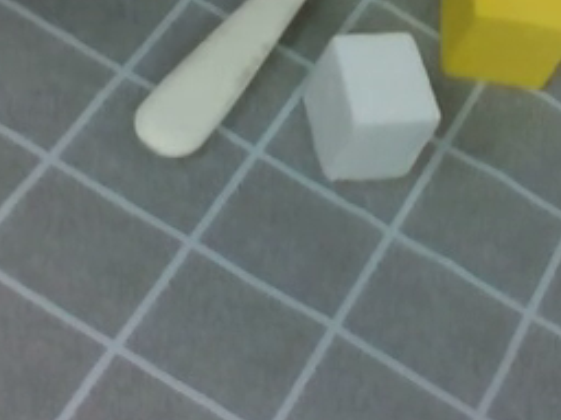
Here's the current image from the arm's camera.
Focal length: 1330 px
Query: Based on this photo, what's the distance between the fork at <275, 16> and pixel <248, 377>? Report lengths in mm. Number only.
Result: 118
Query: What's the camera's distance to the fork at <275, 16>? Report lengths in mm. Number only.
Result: 416
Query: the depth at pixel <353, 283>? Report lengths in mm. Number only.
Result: 388
